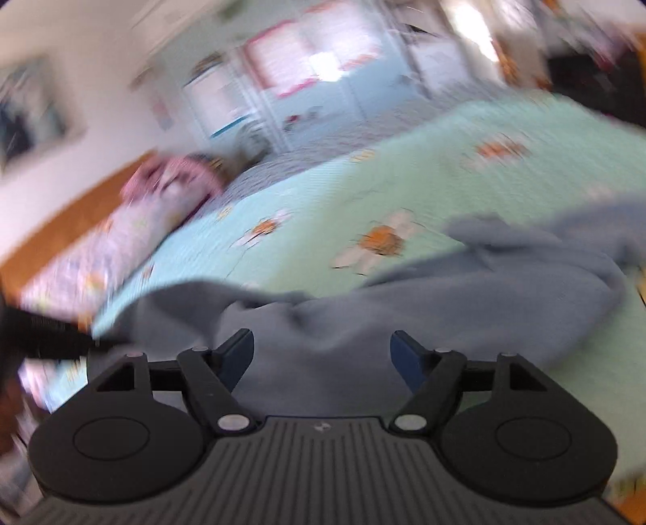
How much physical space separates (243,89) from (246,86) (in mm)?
42

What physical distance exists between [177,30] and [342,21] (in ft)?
5.12

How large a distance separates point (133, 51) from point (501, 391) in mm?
3344

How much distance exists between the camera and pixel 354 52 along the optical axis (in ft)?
6.62

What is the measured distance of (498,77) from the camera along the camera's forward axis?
2520 millimetres

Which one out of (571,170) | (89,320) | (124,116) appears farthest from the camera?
(124,116)

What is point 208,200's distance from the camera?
1.68 m

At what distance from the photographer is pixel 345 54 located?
6.700 feet

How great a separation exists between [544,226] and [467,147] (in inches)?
14.35

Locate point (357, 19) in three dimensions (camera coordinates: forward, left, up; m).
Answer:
(1.836, -0.265, 1.969)

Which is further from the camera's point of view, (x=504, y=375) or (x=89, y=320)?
(x=89, y=320)

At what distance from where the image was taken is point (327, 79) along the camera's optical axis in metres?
2.19

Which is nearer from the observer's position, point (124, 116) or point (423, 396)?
point (423, 396)

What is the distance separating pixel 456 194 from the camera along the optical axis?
1.437 ft

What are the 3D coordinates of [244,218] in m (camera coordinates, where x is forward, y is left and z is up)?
(0.906, 0.251, 0.138)

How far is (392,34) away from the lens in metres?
1.88

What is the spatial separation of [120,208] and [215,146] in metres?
1.71

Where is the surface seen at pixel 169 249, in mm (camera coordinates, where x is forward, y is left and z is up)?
(1106, 631, 54)

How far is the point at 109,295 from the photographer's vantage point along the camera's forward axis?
3.208 feet

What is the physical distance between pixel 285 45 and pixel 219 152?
1.24 metres

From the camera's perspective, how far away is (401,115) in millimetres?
1208

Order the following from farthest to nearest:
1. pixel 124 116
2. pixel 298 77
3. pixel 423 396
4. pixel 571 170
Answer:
1. pixel 298 77
2. pixel 124 116
3. pixel 571 170
4. pixel 423 396
